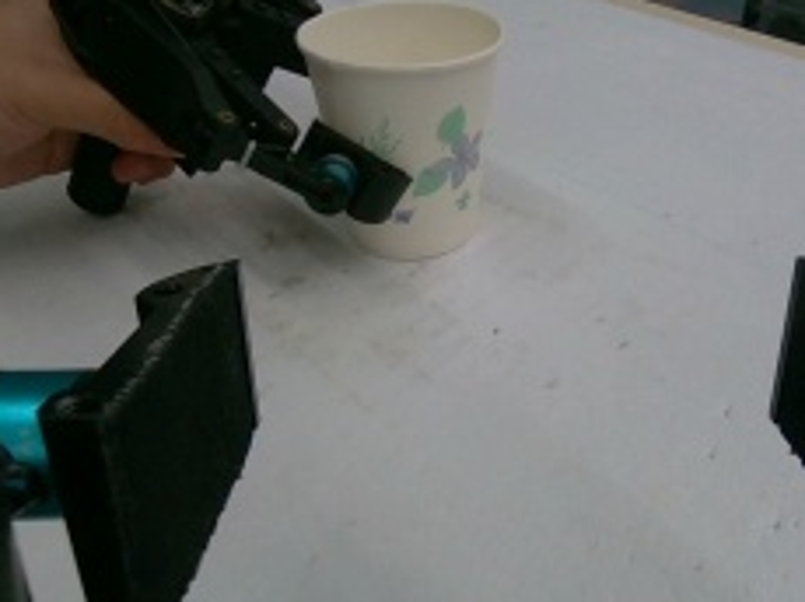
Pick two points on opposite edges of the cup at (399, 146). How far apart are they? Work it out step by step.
Physical size ≈ 9.9 cm
Opposite edges: (399, 1), (399, 257)
Apparent size = 257 - 1 = 256 px
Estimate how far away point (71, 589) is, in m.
0.197
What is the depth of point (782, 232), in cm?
31.2
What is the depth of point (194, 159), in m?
0.247
